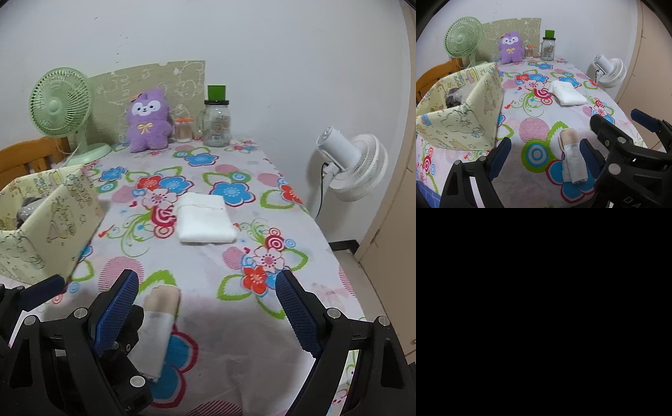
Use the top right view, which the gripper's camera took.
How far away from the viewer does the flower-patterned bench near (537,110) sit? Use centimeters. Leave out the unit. 21.8
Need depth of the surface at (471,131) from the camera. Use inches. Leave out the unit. 3.8
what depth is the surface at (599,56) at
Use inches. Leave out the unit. 21.9
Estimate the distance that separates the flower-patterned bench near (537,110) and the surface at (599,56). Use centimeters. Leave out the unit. 66.3
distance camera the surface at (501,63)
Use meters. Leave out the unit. 0.455
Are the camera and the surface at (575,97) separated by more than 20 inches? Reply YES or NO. NO
